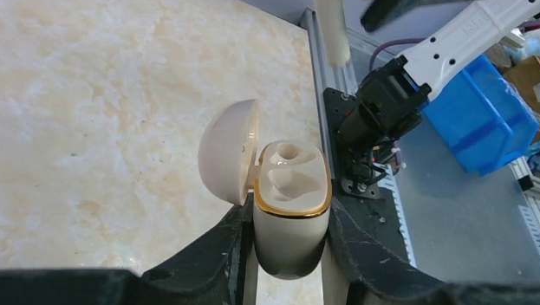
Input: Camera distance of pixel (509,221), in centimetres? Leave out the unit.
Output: 67.6
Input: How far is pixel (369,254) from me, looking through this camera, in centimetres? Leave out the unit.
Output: 8.7
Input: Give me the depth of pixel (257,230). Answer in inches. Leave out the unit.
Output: 4.2
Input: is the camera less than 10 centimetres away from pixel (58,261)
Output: No
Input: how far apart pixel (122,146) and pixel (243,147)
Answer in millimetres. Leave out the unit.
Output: 328
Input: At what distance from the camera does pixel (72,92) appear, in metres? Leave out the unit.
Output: 0.406
